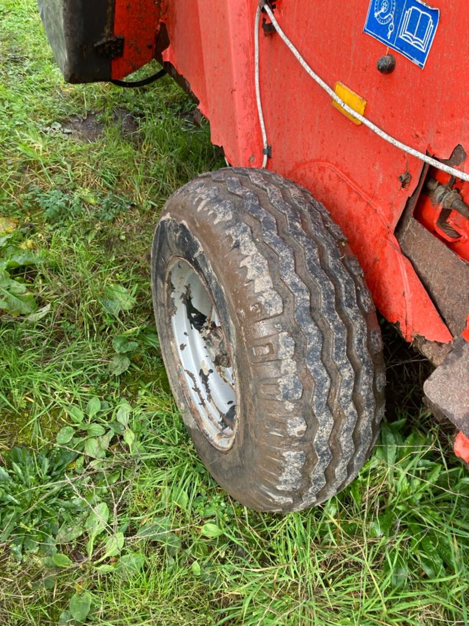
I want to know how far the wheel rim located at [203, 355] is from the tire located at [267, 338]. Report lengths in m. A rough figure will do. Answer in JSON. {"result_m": 0.5}
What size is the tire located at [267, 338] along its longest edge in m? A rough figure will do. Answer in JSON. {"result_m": 0.7}
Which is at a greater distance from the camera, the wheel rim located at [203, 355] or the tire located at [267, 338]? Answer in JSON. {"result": "wheel rim"}
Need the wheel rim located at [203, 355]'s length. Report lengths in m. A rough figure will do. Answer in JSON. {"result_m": 0.5}
